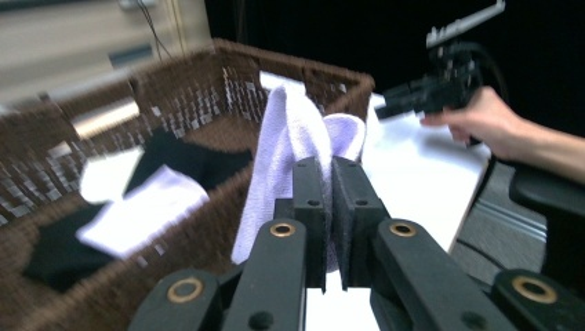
The spot at pixel column 440, row 106 closer than the spot at pixel column 123, row 259? Write 1 for yes and 0 for no. 0
The spot at pixel column 97, row 37 closer than the spot at pixel column 584, row 160? Write 1 for yes and 0 for no. 0
The spot at pixel column 564, row 76 closer than the spot at pixel column 80, row 242? Write 1 for yes and 0 for no. 0
Camera distance of the spot at pixel column 367, row 24, in cm? A rough figure will do. Around 122 centimeters
Based on this photo, what's the distance between the spot at pixel column 367, row 24 and the spot at pixel column 584, row 160, in cm? A rough figure will do. Around 106 centimeters
